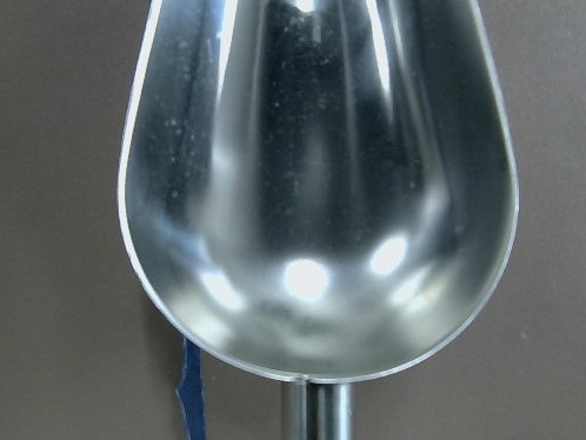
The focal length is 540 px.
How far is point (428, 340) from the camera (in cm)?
13.4
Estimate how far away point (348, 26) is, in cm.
15.4
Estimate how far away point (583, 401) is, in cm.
19.7
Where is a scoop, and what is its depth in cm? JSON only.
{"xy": [319, 205], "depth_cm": 14.8}
